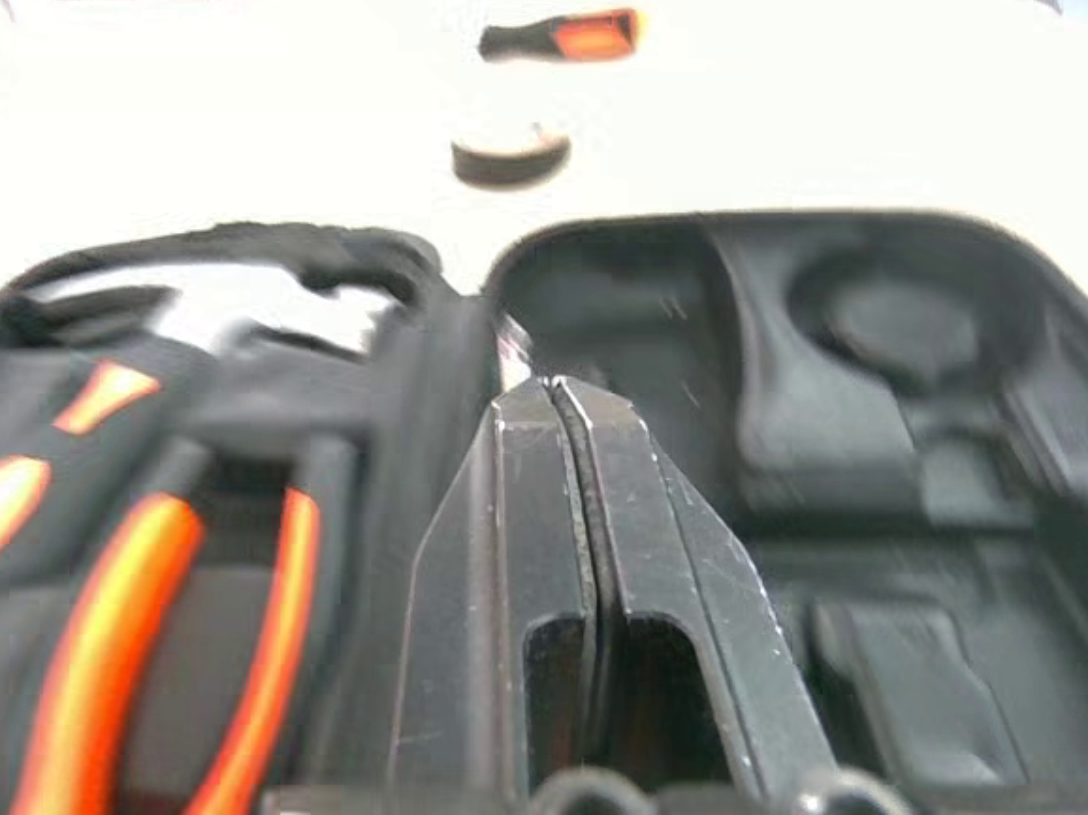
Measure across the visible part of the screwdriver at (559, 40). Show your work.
Actual size: about 8.1 cm
Edges: (478, 50), (639, 31)
Size in the image = sqrt((639 - 478)^2 + (50 - 31)^2) = 162 px
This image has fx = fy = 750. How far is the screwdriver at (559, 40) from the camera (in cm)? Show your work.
Distance from the camera = focal length * actual size / size in the image = 750 * 8.1 / 162 = 37.5 cm
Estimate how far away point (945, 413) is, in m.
0.16
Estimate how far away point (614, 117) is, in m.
0.32
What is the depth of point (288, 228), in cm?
22.5
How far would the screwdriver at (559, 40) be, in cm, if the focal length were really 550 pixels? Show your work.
Distance from the camera = focal length * actual size / size in the image = 550 * 8.1 / 162 = 27.5 cm
